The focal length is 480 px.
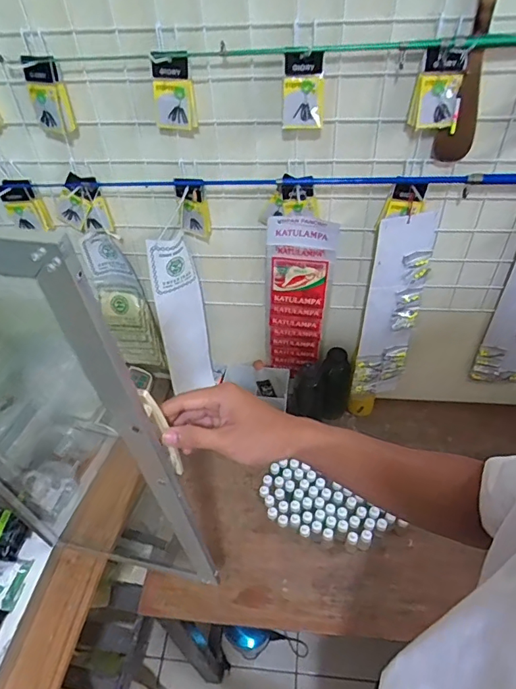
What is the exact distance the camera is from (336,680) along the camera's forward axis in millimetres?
1313

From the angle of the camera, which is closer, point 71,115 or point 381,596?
point 71,115

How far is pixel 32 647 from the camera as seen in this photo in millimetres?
705

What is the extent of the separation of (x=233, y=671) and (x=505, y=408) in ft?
3.42

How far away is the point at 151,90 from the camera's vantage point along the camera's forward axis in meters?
0.64

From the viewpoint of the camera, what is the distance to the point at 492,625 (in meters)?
0.34

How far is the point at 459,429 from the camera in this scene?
1.04 meters

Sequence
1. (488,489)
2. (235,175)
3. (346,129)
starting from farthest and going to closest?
(235,175) > (346,129) > (488,489)

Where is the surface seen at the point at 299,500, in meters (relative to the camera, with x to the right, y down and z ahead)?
(0.079, 0.294, 0.899)

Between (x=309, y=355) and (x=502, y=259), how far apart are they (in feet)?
1.28

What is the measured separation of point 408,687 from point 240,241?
25.64 inches

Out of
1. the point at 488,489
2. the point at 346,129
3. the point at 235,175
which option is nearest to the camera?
the point at 488,489

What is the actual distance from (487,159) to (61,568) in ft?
2.98

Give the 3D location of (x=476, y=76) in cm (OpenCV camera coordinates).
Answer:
(26.4, -32.4, 57.7)

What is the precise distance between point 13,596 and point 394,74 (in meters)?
0.91

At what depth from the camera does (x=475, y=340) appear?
0.91 meters

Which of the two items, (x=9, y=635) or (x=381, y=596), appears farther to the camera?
(x=381, y=596)

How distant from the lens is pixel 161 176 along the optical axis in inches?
29.58

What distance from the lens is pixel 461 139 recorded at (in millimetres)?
639

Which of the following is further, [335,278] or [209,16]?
[335,278]

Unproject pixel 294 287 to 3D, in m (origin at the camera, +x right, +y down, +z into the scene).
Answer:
(0.065, -0.101, 0.846)

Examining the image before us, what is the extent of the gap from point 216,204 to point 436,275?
0.39m

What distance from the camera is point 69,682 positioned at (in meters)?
1.06
